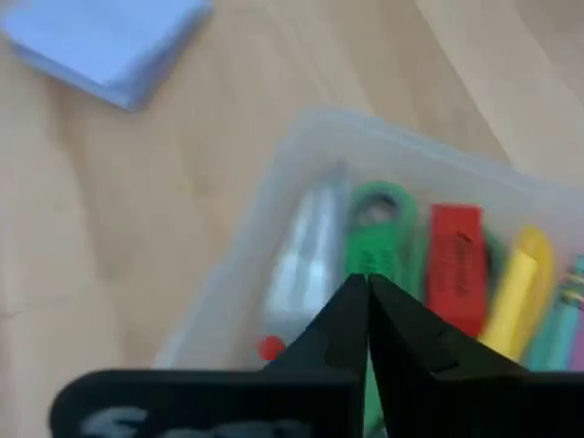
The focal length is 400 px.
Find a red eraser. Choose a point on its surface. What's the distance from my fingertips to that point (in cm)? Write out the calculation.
Where the fingertips would meet: at (365, 288), depth ≈ 10.9 cm
Red eraser: at (455, 256), depth ≈ 14.8 cm
Ahead = object depth - fingertip depth = 14.8 - 10.9 = 3.9 cm
Right of the fingertips ≈ 3.8 cm
Down from the fingertips ≈ -0.5 cm
Distance = √(ahead² + right² + down²) = √(3.9² + 3.8² + (-0.5)²) = 5.5 cm
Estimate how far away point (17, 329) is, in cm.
16.8
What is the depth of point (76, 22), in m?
0.199
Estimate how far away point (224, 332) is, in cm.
16.3
